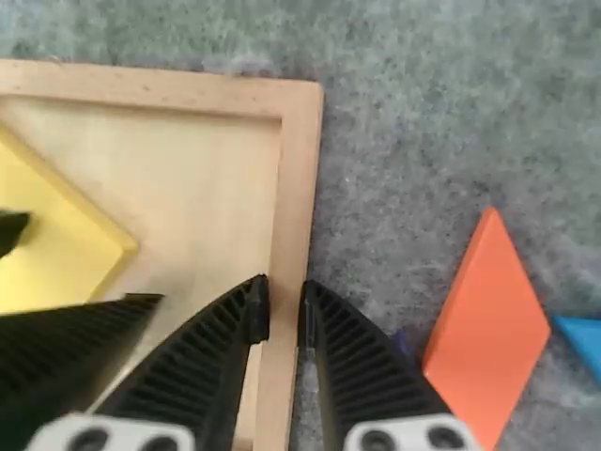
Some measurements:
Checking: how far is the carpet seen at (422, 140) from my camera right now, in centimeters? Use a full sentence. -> The z-distance from the camera to the carpet seen at (422, 140) is 11.5 centimeters.
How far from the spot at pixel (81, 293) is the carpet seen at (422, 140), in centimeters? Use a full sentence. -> The carpet seen at (422, 140) and the spot at pixel (81, 293) sit about 10.8 centimeters from each other.
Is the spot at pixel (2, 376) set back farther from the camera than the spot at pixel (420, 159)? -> nope
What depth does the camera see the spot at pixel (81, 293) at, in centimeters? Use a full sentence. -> The camera depth at the spot at pixel (81, 293) is 12.7 centimeters.
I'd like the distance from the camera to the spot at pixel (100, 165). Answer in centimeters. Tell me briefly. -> The spot at pixel (100, 165) sits 12.8 centimeters from the camera.
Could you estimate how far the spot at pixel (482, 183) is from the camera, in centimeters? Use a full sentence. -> Measured from the camera, the spot at pixel (482, 183) is 11.4 centimeters away.
